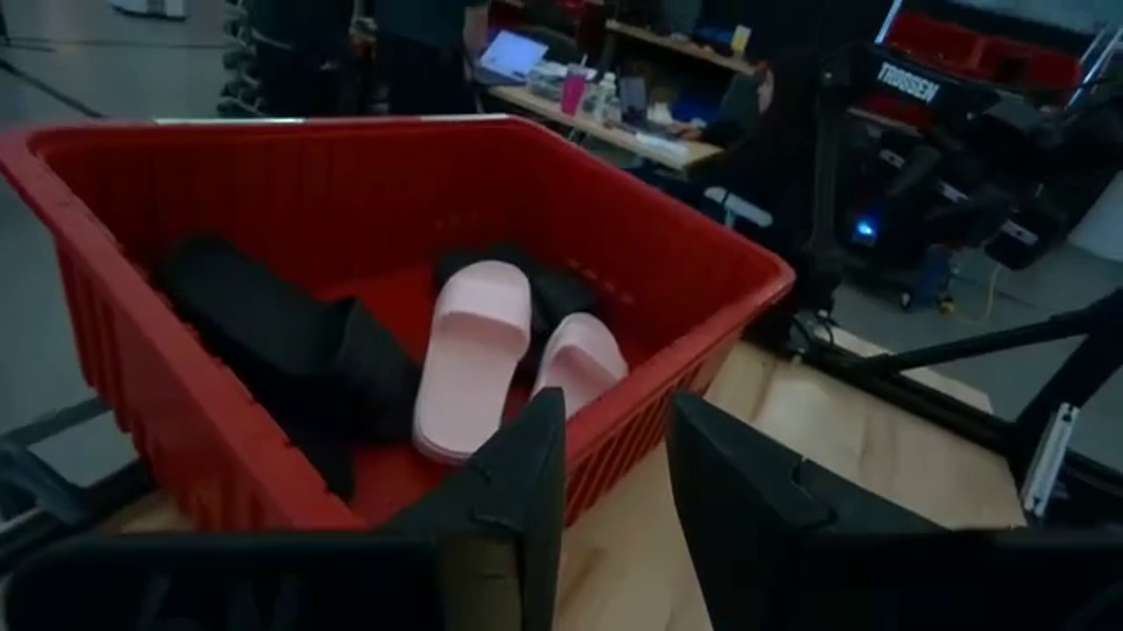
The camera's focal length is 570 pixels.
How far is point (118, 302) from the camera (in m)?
0.299
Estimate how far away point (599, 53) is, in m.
4.167
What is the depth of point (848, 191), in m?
0.816
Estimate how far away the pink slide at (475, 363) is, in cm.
56.4
